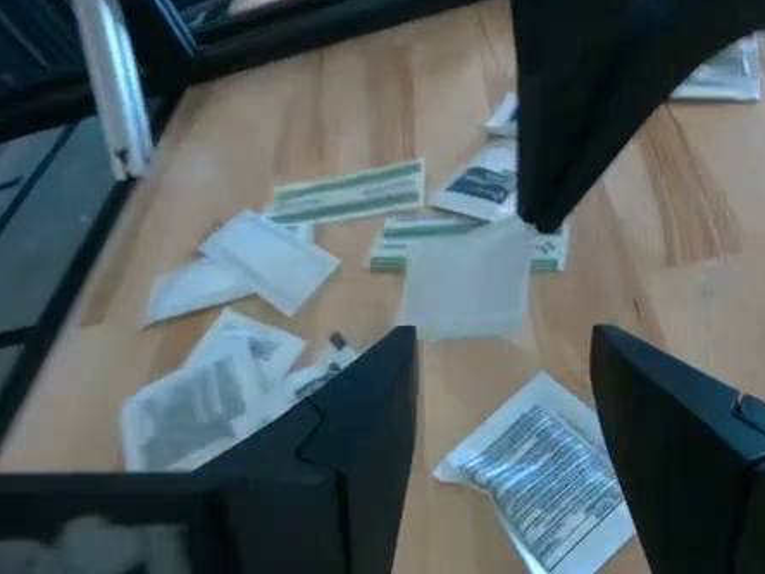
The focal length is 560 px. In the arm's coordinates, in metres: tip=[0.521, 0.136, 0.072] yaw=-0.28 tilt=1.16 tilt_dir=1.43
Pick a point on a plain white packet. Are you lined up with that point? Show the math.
Plain white packet: at (285, 266)
Going straight down, the gripper lands at: (580, 505)
Gap right in the picture ~ -0.121 m
Gap up in the picture ~ 0.119 m
Picture right, in the arm's axes = (cos(yaw), sin(yaw)) = (cos(-0.28), sin(-0.28)) = (0.961, -0.276)
Picture up, in the arm's axes = (-sin(yaw), cos(yaw)) = (0.276, 0.961)
Move = gap right * picture right + gap up * picture up = -0.121 * (0.961, -0.276) + 0.119 * (0.276, 0.961) = (-0.083, 0.148) m
New position = tip + move = (0.521, 0.136) + (-0.083, 0.148) = (0.438, 0.284) m
Length of the move = sqrt((-0.083)**2 + 0.148**2) = 0.170 m
Lined up (within 0.02 m)? 0.170 >= 0.02, so no
